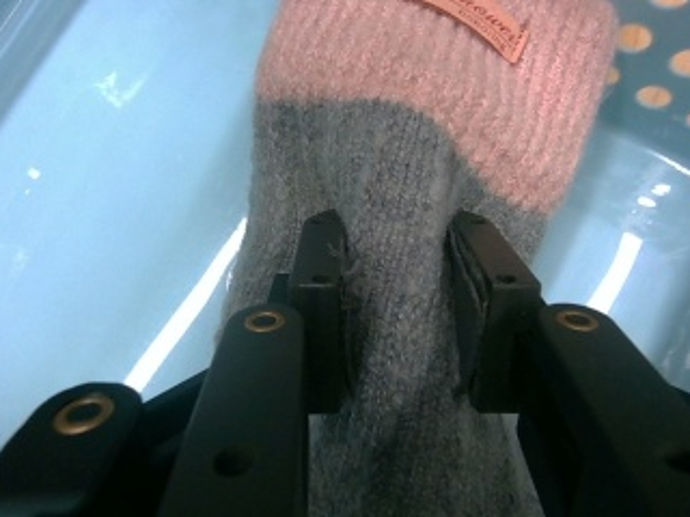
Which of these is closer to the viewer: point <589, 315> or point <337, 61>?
Point <589, 315>.
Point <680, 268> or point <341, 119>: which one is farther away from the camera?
Point <680, 268>.
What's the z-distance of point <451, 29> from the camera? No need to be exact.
4 in.
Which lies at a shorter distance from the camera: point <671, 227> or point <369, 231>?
Point <369, 231>.
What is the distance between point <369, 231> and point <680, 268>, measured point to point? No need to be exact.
4 in.
